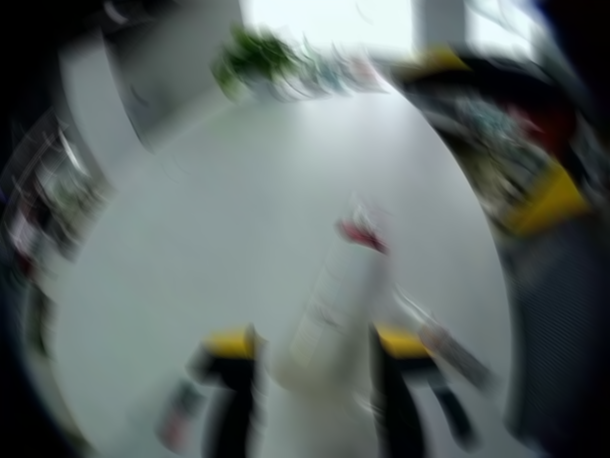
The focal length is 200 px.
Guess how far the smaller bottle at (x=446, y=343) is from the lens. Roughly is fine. 12 cm
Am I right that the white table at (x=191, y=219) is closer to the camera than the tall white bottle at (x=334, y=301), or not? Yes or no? no
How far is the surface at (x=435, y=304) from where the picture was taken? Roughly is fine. 16 cm
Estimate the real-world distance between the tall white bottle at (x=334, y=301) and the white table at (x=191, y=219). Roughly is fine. 24 cm
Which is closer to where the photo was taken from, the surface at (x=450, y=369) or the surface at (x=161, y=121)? the surface at (x=450, y=369)
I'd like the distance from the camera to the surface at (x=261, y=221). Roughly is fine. 24 cm
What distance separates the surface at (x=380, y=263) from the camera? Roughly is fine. 19 cm
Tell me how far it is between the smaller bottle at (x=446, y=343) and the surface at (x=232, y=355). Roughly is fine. 15 cm
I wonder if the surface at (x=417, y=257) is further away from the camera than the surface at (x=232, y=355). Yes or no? yes
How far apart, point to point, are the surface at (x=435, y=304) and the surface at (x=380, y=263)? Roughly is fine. 7 cm
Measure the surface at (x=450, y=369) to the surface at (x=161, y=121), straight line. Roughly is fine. 337 cm
